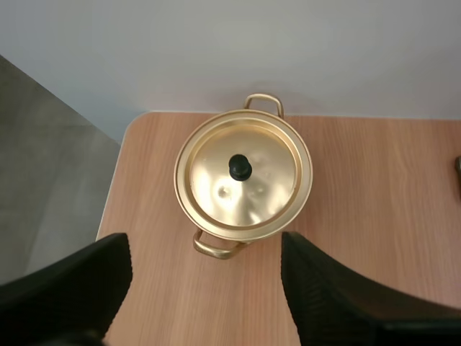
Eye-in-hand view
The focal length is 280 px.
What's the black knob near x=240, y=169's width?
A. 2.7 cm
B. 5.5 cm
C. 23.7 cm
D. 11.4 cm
A
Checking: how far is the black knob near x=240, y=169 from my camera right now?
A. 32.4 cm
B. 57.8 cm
A
